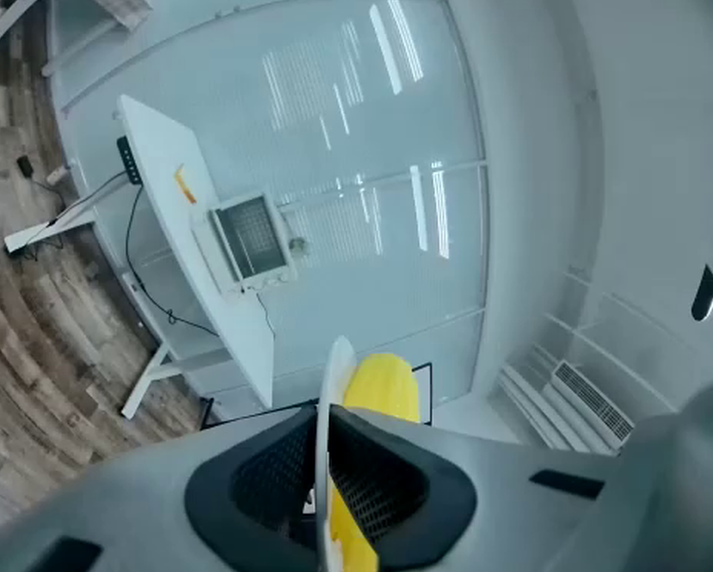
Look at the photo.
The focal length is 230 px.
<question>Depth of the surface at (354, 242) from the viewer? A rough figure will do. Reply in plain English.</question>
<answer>I'd estimate 4 ft.</answer>
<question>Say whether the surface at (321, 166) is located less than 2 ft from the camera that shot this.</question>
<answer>No.</answer>
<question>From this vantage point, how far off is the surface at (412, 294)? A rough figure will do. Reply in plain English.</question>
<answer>That's 5 ft.</answer>
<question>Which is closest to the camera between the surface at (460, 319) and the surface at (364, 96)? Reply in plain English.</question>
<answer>Looks like the surface at (364, 96).</answer>
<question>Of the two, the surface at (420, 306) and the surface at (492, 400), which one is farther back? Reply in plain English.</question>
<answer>My answer is the surface at (492, 400).</answer>
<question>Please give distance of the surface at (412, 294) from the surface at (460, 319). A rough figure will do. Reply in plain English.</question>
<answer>~2 ft</answer>
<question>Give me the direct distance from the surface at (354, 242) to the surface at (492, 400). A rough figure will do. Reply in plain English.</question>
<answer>roughly 8 ft</answer>
